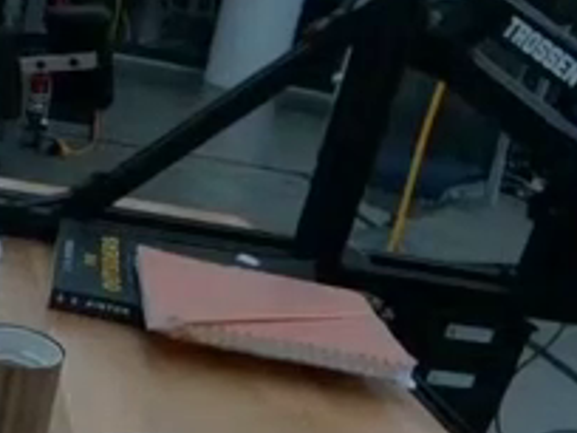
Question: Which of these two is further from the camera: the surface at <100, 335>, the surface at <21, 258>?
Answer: surface at <21, 258>

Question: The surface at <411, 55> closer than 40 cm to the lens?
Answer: no

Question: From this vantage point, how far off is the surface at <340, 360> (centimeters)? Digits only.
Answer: 58.4

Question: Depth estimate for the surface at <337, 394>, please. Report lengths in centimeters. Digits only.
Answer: 57.6

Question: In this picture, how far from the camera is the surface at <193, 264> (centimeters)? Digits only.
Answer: 66.5

